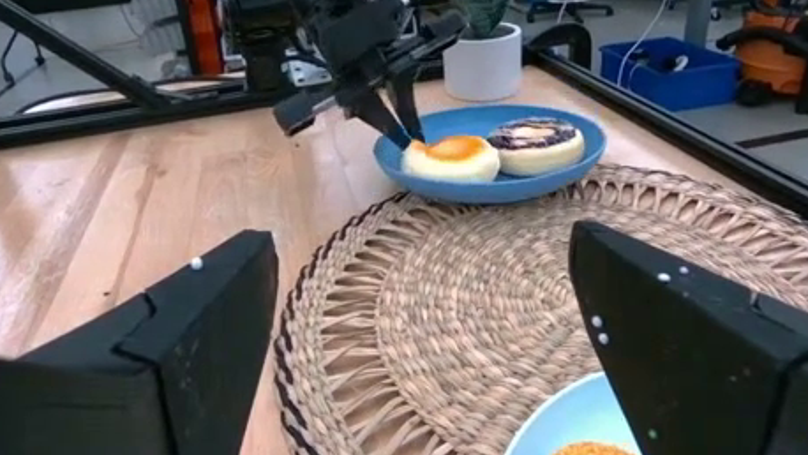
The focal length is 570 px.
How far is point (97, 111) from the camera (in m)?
0.739
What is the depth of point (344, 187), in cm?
52.0
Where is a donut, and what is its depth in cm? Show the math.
Pixel: (538, 141)
Edge pixels: (499, 154), (582, 133)
Size in the image = sqrt((582 - 499)^2 + (154 - 133)^2) = 86 px
Physical size: about 7.0 cm
Distance from the camera = focal length * physical size / size in the image = 570 * 7.0 / 86 = 46.4 cm
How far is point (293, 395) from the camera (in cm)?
30.3
